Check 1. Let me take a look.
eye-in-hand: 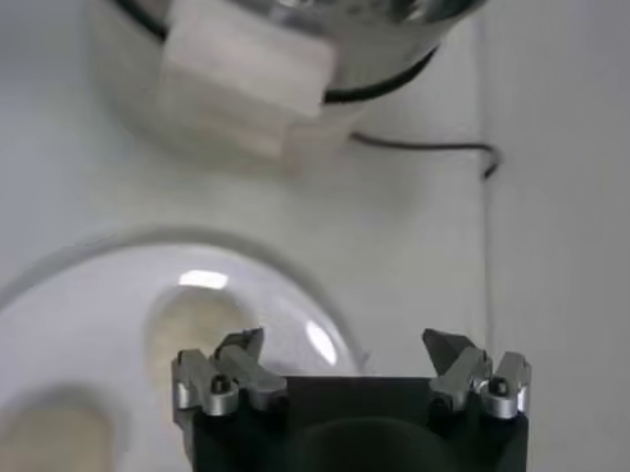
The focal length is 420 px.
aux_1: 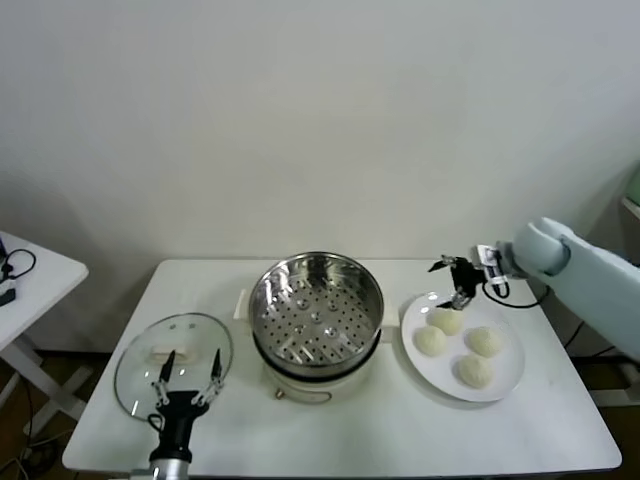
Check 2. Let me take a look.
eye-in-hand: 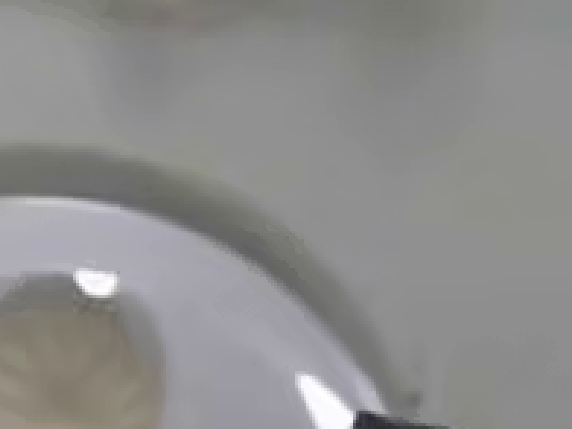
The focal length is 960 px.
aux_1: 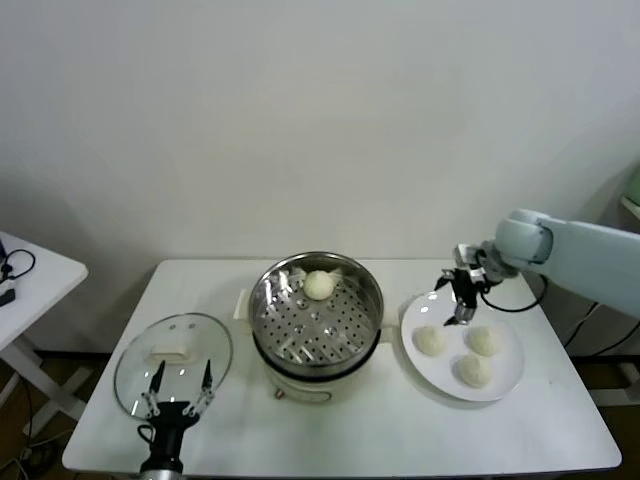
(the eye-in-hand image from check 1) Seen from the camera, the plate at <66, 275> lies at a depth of 31.4 centimetres.
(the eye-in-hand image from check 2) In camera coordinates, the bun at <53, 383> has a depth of 33.1 centimetres.
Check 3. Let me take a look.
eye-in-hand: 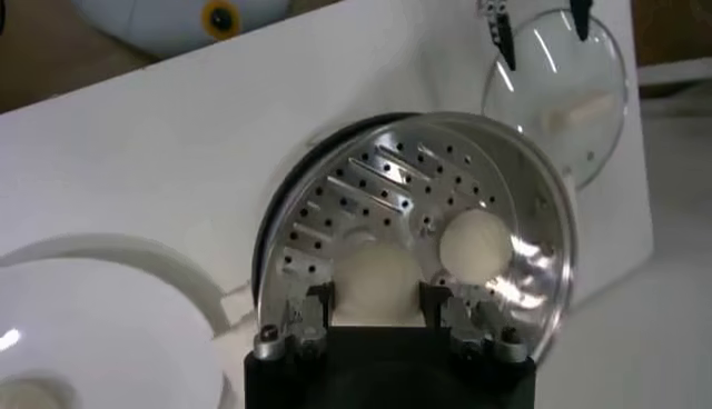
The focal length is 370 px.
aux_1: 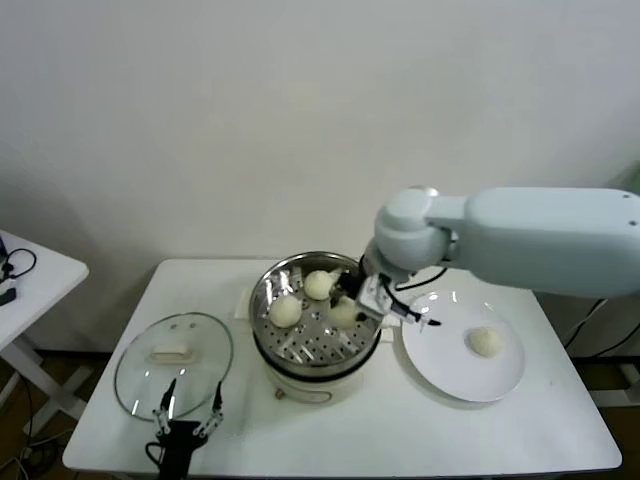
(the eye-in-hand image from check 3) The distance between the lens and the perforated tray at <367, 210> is 34.6 centimetres.
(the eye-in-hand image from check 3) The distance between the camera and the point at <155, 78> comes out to 39.5 centimetres.
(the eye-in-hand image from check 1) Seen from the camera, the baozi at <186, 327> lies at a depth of 33.7 centimetres.
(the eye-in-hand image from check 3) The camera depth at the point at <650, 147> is 123.4 centimetres.
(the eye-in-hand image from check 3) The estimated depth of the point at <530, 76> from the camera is 54.9 centimetres.
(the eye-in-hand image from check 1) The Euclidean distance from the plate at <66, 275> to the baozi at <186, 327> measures 9.6 centimetres.
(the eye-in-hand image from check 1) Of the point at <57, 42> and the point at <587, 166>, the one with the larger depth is the point at <587, 166>.
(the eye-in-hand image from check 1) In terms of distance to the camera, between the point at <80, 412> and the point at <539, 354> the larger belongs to the point at <539, 354>.
